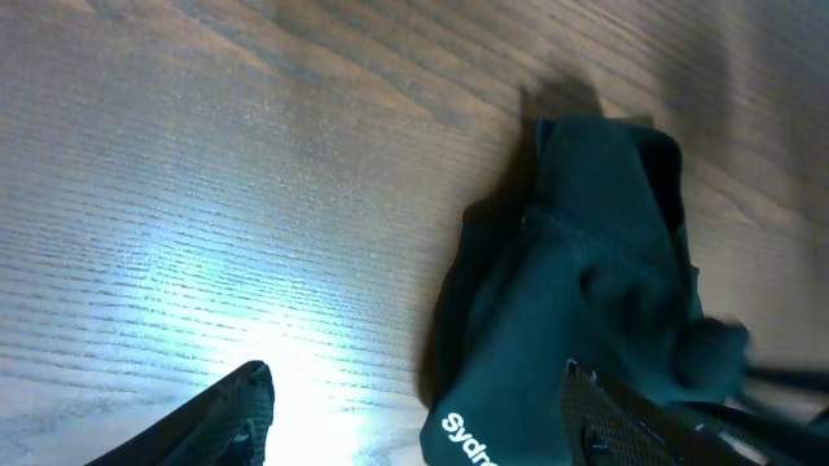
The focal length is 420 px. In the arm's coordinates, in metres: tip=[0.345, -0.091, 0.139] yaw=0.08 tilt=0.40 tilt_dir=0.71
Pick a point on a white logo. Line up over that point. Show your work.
White logo: at (464, 434)
Spot straight below the gripper: (328, 236)
Error right in the image ~ 0.066 m
Error up in the image ~ -0.107 m
Image right, in the arm's axes = (cos(yaw), sin(yaw)) = (cos(0.08), sin(0.08)) = (0.997, 0.080)
Image up, in the arm's axes = (-sin(yaw), cos(yaw)) = (-0.080, 0.997)
Move = error right * image right + error up * image up = 0.066 * (0.997, 0.080) + (-0.107) * (-0.080, 0.997) = (0.074, -0.101) m
Goal = tip + move = (0.345, -0.091) + (0.074, -0.101) = (0.419, -0.192) m
Distance to move = sqrt(0.074**2 + (-0.101)**2) = 0.125 m
Lined up before moving (within 0.02 m)? 0.125 >= 0.02, so no
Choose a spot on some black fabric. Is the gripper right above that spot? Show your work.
Black fabric: at (612, 228)
Spot straight below the gripper: (328, 236)
Error right in the image ~ 0.150 m
Error up in the image ~ 0.007 m
Image right, in the arm's axes = (cos(yaw), sin(yaw)) = (cos(0.08), sin(0.08)) = (0.997, 0.080)
Image up, in the arm's axes = (-sin(yaw), cos(yaw)) = (-0.080, 0.997)
Move = error right * image right + error up * image up = 0.150 * (0.997, 0.080) + 0.007 * (-0.080, 0.997) = (0.149, 0.019) m
Goal = tip + move = (0.345, -0.091) + (0.149, 0.019) = (0.494, -0.072) m
Distance to move = sqrt(0.149**2 + 0.019**2) = 0.150 m
Lined up (within 0.02 m)? 0.150 >= 0.02, so no
